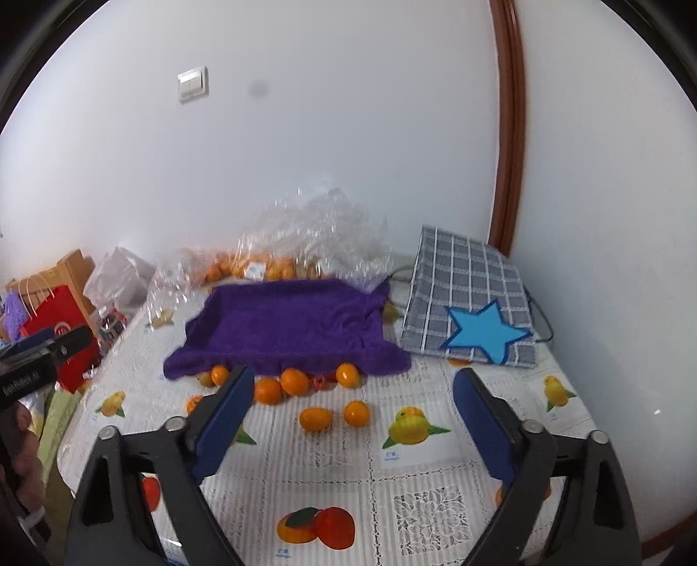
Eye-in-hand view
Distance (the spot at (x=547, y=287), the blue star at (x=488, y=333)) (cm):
26.4
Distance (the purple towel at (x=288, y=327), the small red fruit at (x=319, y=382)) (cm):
14.3
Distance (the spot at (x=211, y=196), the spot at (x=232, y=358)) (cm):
47.7
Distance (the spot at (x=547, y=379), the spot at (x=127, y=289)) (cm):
101.8
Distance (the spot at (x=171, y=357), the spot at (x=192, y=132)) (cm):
55.7
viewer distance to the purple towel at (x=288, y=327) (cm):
47.2
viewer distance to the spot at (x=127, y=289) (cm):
58.4
